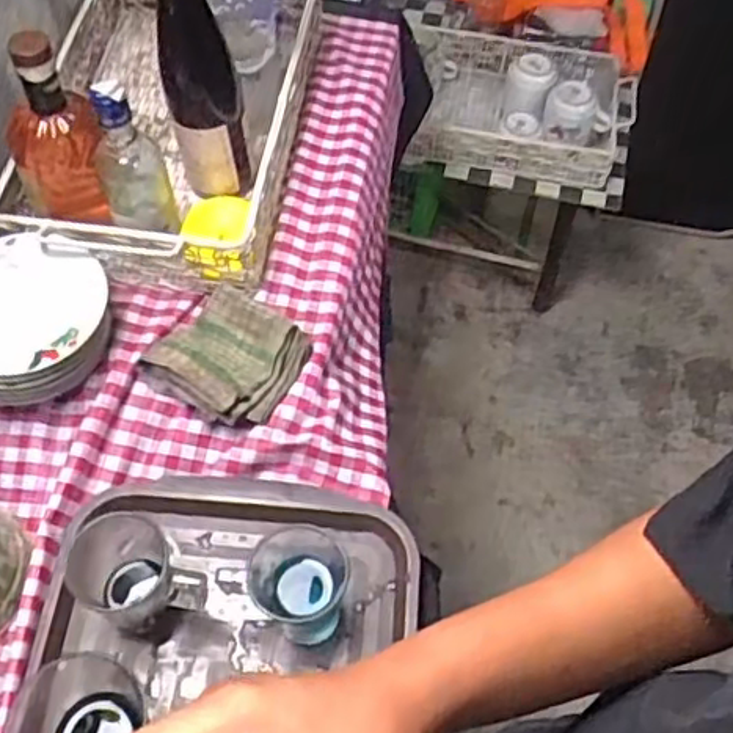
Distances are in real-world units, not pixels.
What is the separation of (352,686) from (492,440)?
133.1 centimetres

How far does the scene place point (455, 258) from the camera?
6.202 ft

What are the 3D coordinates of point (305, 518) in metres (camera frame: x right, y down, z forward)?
(-0.054, 0.135, 0.781)

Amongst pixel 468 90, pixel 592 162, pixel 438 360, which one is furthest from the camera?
pixel 438 360

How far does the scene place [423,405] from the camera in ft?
5.621

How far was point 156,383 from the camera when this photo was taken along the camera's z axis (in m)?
0.810

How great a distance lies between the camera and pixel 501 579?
153.8 centimetres

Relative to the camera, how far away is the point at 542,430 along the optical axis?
1.675 meters

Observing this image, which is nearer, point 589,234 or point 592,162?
point 592,162

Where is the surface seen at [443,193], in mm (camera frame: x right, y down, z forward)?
(163, -366, 1838)

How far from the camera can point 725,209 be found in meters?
1.871

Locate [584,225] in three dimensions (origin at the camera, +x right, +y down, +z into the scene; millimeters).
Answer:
(468, -303, 1861)

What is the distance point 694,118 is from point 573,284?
0.413 m

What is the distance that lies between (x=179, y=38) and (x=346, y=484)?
0.440 meters

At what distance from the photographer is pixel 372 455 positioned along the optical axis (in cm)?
81.1

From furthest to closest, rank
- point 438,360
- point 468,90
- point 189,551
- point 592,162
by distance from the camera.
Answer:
point 438,360 > point 468,90 > point 592,162 > point 189,551

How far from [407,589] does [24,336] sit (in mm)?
404

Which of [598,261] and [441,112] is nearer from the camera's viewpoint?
[441,112]

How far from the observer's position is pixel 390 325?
1.791m

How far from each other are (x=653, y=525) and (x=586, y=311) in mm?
1450

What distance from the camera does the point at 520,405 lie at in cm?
171.3

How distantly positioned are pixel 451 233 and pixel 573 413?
0.446 meters

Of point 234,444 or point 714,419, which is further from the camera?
point 714,419
